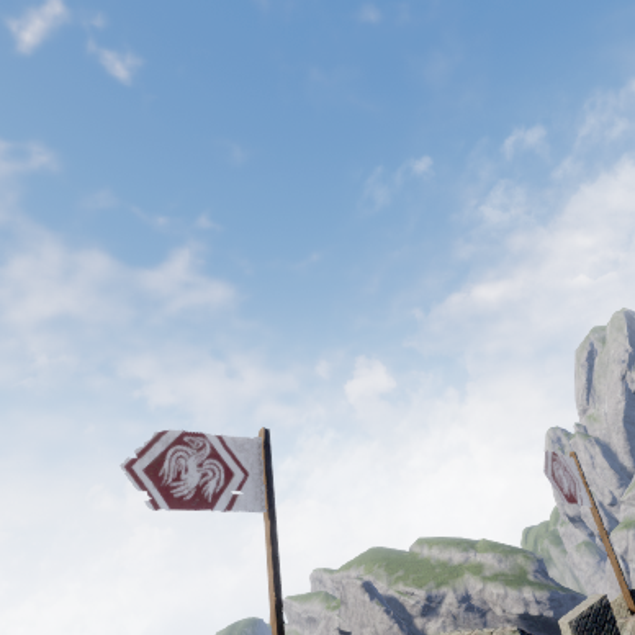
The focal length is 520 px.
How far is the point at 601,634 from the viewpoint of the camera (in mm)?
14829

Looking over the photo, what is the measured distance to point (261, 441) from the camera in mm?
11072

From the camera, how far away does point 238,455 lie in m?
10.6

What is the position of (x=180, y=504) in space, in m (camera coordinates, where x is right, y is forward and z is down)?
(-2.47, 9.46, 3.40)

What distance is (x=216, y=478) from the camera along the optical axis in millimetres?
10099

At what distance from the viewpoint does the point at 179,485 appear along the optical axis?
959 cm

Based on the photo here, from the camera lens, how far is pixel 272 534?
33.5 ft

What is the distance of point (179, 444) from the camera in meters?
9.93

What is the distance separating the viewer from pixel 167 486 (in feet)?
31.0

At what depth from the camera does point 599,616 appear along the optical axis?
49.2ft
